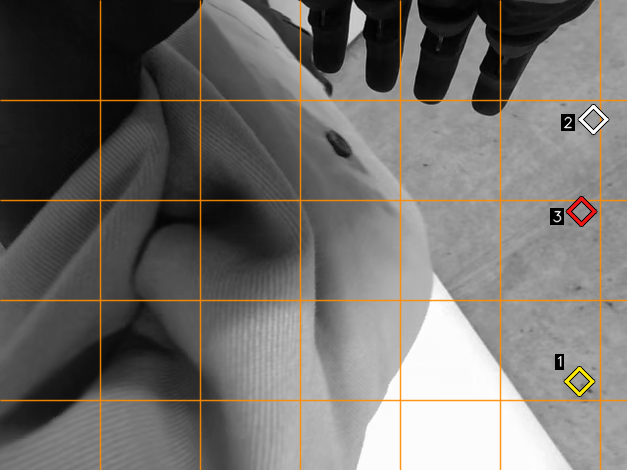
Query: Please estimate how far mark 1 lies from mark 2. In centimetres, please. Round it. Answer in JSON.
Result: {"result_cm": 38}
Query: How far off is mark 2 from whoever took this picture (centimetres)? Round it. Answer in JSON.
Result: {"result_cm": 57}
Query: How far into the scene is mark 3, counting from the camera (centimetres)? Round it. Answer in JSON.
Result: {"result_cm": 56}
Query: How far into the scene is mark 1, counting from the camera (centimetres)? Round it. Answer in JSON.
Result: {"result_cm": 51}
